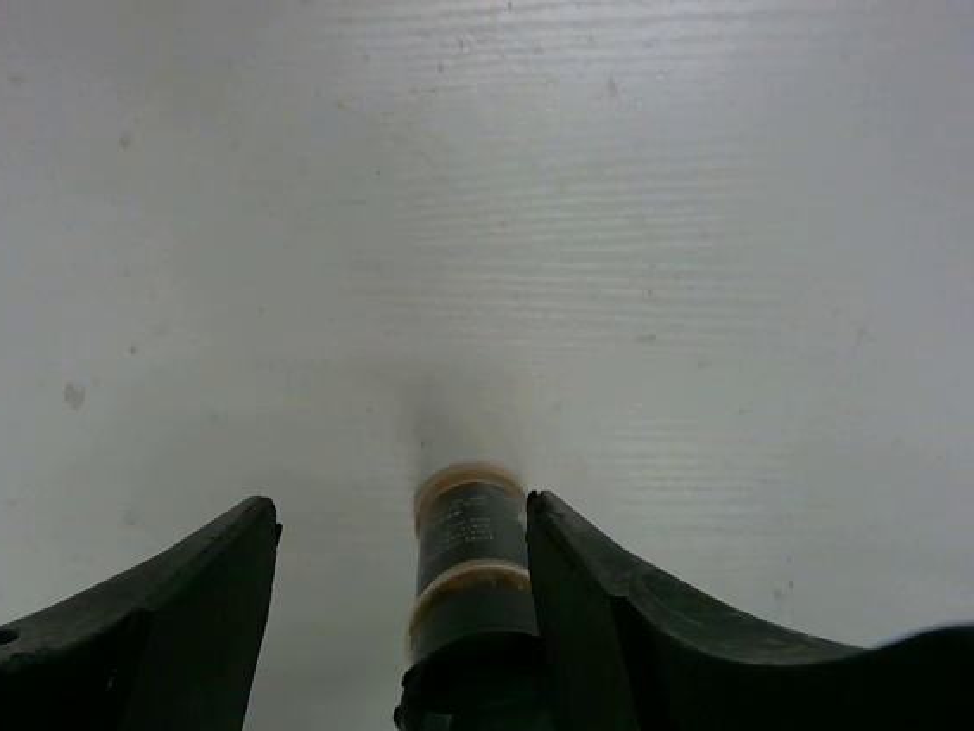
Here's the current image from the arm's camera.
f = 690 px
How far do I need to slide sideways to line up with the white black-lidded jar seen at (474,716)?

Right 1.4 centimeters.

